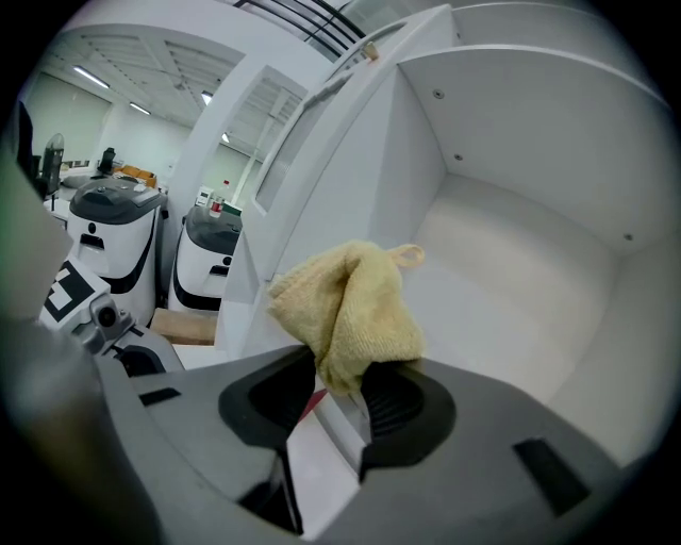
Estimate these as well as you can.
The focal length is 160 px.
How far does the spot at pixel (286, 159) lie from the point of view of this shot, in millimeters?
About 251 millimeters from the camera.
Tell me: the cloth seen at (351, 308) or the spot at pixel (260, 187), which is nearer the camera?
It's the cloth seen at (351, 308).
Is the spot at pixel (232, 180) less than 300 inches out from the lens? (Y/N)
Y
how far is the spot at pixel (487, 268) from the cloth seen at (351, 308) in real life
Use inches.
I get 10.7 inches.
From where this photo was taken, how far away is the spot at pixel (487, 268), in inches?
8.3 inches or so.
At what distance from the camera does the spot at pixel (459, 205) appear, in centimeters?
It's about 25.7 centimeters away.
